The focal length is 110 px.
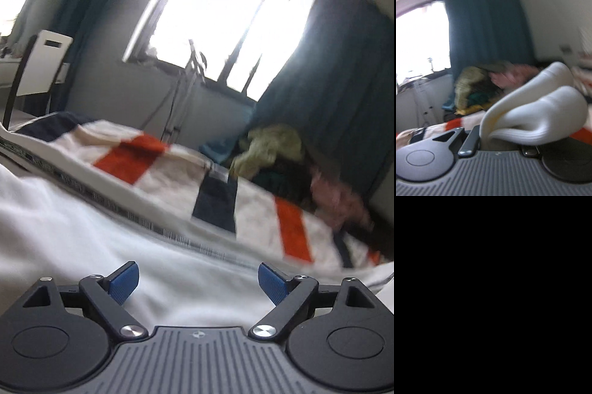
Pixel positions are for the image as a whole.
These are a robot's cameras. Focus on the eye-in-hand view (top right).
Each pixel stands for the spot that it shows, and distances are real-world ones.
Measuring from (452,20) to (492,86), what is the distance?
119.6 cm

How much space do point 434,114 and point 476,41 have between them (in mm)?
1223

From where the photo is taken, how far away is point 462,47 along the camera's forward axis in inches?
56.29

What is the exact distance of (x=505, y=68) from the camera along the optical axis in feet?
4.546

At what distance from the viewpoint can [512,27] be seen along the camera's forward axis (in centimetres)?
156.1

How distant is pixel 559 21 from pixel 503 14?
929 mm

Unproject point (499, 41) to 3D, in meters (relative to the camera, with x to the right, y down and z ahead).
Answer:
(0.082, -0.872, 1.569)

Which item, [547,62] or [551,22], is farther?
[547,62]

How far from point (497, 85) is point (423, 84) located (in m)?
1.074

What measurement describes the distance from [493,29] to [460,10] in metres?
0.646

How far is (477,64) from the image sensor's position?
154.3 centimetres

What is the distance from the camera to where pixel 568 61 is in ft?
3.855

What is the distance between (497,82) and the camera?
123.1cm

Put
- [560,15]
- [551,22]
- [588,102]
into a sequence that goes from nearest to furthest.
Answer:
[588,102] < [560,15] < [551,22]

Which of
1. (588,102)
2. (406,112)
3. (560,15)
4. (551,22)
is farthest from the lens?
(406,112)

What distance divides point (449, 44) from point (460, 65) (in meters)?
0.365

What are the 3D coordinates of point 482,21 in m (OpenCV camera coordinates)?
(-0.193, -1.176, 1.426)

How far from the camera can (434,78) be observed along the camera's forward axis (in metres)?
1.549

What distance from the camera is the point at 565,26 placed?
965mm

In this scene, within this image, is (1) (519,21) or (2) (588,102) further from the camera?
(1) (519,21)

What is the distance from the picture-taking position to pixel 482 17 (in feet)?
4.642

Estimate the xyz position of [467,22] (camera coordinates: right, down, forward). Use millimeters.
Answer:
(-413, -1123, 1374)

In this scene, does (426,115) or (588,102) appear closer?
(588,102)
